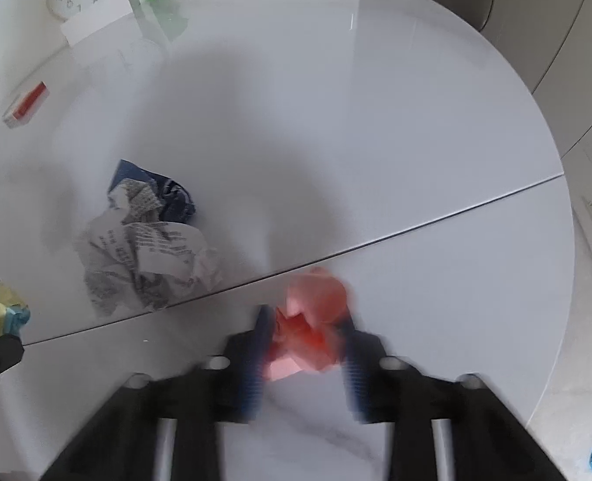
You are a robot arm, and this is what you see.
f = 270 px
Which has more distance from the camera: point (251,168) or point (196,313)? point (251,168)
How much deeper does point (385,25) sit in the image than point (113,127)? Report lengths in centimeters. 5.4 cm
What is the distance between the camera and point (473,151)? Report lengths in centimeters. 16.2 cm
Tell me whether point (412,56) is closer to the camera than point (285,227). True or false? false
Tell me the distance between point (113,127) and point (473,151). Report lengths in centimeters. 30.4 cm
